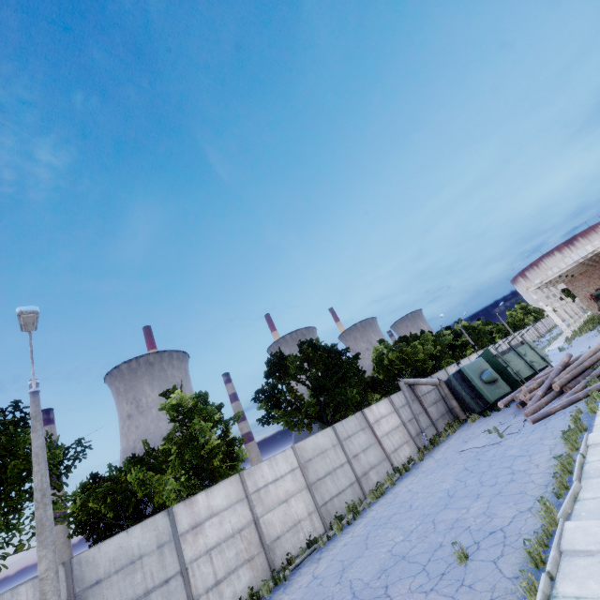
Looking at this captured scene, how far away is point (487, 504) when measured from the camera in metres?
8.56

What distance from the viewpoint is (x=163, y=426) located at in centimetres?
7962

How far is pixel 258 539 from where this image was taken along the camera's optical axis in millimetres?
11609

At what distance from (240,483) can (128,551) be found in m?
4.16

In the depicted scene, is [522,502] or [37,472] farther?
[37,472]

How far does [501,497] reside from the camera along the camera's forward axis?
338 inches

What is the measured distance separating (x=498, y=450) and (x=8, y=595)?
54.3ft

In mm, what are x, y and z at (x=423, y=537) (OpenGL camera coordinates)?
(3515, -6777, -8555)

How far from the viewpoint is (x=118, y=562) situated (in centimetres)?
929

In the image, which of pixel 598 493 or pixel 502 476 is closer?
pixel 598 493

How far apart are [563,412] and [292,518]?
12.5 m

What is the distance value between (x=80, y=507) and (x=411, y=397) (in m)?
19.8

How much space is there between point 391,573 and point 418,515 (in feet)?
10.1

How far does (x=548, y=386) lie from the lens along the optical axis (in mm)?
16062

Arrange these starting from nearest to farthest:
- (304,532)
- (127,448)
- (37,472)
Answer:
(37,472), (304,532), (127,448)

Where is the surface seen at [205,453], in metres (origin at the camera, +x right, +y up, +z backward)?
(-4.15, -6.75, -13.22)

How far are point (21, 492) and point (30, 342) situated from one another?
6944 millimetres

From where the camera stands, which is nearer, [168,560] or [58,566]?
[58,566]

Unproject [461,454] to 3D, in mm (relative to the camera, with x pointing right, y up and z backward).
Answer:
(7770, -7410, -14414)

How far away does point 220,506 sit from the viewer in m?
11.6

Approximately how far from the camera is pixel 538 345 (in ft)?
182

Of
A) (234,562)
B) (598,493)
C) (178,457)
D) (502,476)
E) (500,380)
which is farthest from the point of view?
(500,380)

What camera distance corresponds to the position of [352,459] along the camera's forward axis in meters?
16.0
